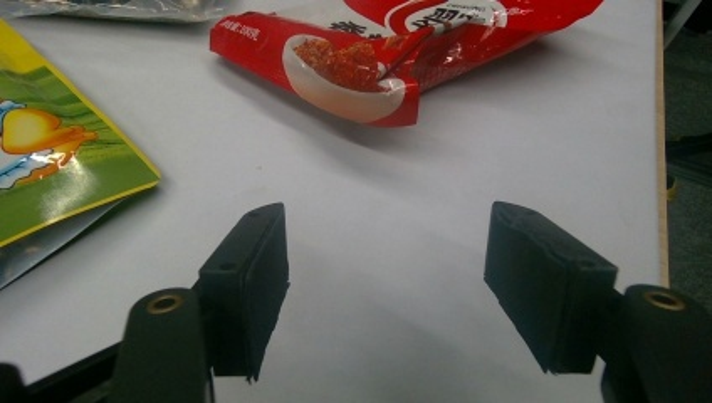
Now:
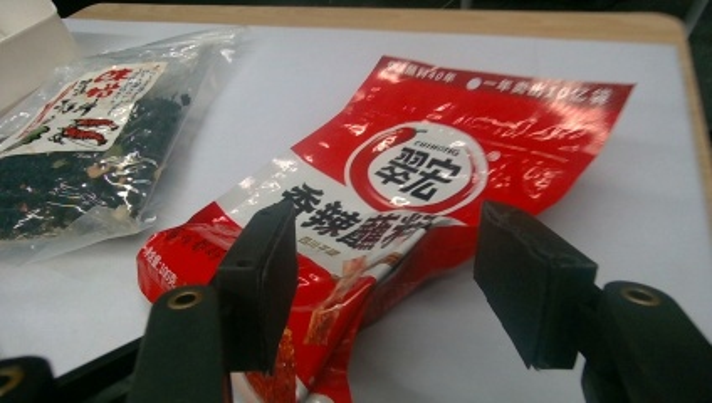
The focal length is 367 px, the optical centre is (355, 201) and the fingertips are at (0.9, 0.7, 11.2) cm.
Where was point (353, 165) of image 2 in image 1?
[392, 16]
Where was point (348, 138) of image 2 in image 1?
[388, 1]
